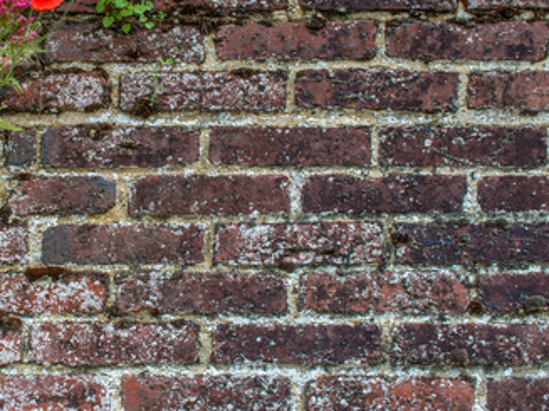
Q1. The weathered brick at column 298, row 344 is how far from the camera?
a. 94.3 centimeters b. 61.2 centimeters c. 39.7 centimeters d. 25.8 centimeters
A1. a.

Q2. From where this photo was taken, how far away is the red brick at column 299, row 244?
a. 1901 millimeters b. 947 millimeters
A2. b.

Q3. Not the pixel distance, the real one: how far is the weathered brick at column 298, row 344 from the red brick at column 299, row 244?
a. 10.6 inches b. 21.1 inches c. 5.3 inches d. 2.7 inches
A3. c.

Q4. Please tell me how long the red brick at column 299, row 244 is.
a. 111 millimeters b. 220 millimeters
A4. b.

